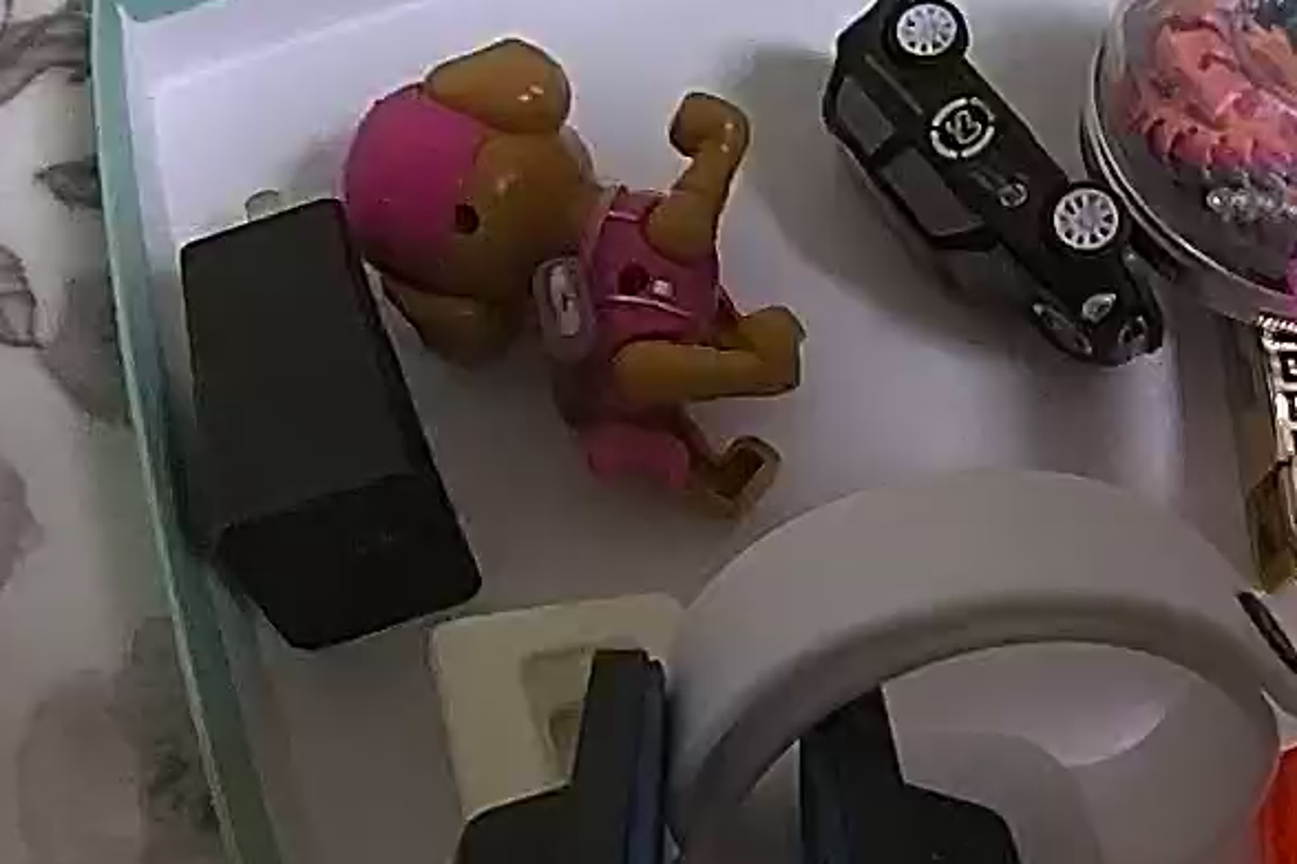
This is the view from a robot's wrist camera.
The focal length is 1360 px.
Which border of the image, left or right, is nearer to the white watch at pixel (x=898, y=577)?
Right.
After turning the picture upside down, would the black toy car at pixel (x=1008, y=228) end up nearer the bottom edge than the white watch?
Yes.
